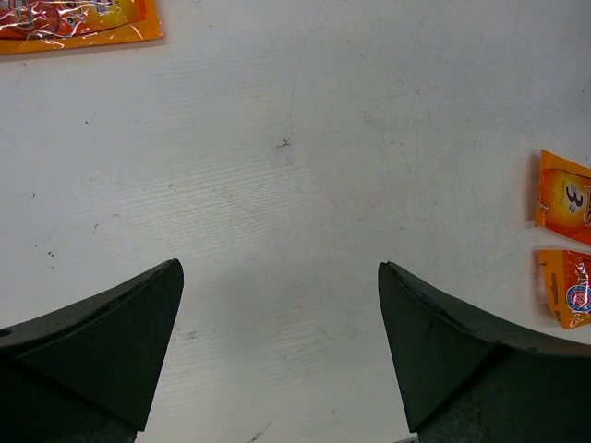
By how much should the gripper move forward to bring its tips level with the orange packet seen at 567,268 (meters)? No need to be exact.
0.10 m.

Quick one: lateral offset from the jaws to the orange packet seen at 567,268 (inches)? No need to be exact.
Right 10 in.

